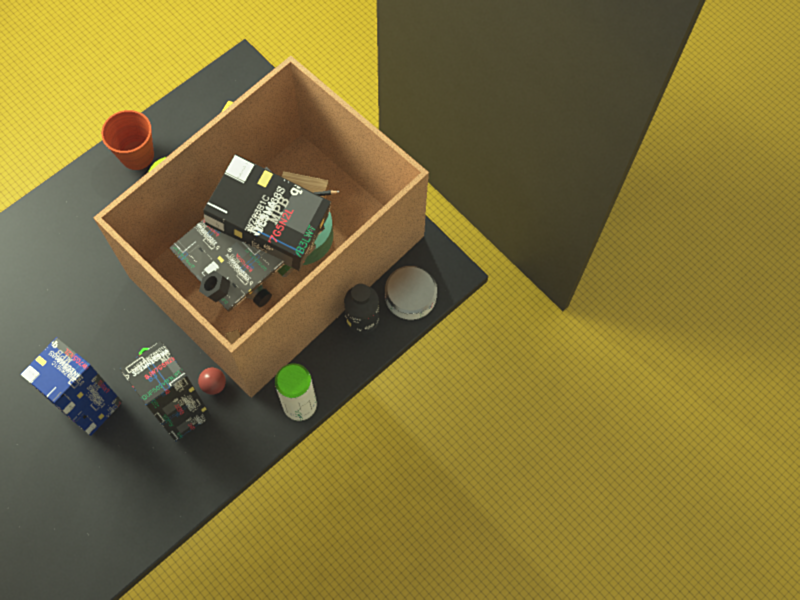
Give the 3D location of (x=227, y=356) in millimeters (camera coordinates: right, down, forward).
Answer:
(-251, 82, 1465)

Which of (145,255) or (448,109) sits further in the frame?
(448,109)

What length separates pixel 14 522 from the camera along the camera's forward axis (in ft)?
5.02

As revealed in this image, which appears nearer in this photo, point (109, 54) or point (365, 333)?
point (365, 333)

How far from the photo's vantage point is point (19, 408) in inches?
62.90

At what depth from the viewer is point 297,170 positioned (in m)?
1.76

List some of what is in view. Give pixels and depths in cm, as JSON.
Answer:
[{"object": "box", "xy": [266, 212], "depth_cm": 149.3}]

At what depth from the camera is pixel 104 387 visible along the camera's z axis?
4.969ft

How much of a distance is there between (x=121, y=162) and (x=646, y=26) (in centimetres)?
90.1

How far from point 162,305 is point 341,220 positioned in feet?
1.10

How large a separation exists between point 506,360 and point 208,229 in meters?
1.04

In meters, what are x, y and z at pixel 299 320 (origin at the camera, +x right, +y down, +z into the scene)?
(-0.153, 0.031, 1.530)

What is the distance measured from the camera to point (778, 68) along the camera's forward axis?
271.7cm

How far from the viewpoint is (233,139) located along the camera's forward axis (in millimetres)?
1618

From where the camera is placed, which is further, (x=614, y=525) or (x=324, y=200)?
(x=614, y=525)

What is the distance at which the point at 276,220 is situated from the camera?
1492 millimetres

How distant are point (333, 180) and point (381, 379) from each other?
0.74m

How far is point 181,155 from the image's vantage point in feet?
5.03
